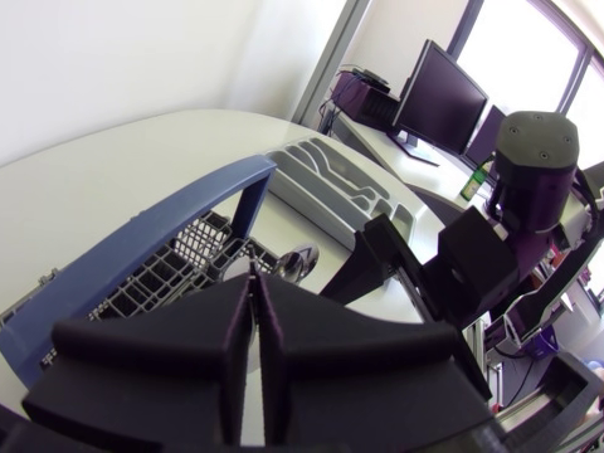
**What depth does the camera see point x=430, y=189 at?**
110.6 cm

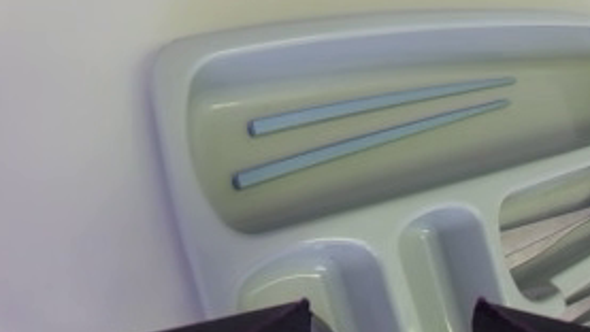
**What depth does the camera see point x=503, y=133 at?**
27.3 cm

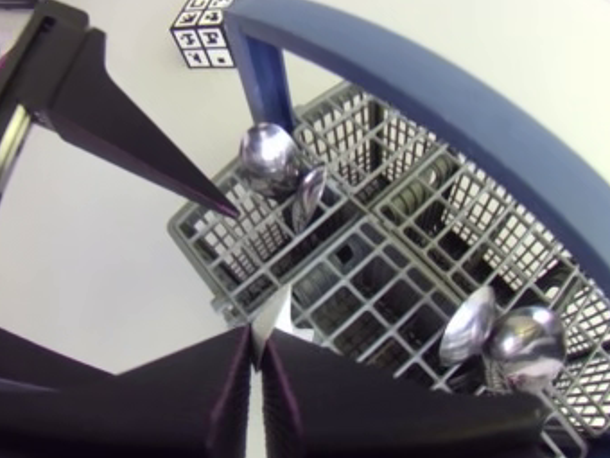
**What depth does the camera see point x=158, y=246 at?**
32.3 cm

